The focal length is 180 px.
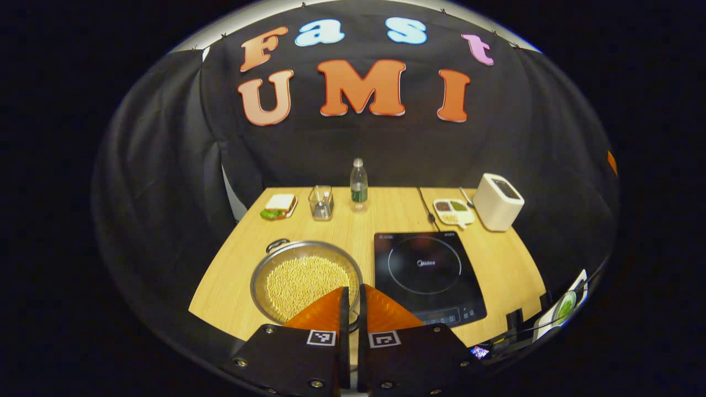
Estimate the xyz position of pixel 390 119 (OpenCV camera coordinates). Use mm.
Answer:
(142, -345, 583)

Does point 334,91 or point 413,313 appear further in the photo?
point 334,91

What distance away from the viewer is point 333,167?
0.735 meters

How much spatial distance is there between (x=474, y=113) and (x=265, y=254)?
3.275 feet

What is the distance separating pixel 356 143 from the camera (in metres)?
0.655

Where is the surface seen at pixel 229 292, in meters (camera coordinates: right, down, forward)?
(-0.336, 0.282, 0.332)

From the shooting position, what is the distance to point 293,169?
75.0 cm

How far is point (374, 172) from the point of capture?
2.432 feet

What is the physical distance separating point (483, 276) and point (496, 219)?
0.206 meters

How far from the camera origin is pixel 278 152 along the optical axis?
69.0 cm

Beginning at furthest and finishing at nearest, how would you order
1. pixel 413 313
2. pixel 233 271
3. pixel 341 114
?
1. pixel 341 114
2. pixel 233 271
3. pixel 413 313

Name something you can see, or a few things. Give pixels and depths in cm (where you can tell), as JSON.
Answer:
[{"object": "wooden desk", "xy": [512, 270]}, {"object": "flat glassy cooktop", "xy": [428, 275], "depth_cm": 34.0}]

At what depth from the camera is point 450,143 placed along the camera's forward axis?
62.5 centimetres

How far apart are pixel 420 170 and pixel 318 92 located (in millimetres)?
549

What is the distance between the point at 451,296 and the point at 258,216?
2.342 feet

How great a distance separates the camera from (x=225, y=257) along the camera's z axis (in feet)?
1.464

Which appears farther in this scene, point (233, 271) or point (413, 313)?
point (233, 271)

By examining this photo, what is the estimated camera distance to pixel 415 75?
465 millimetres
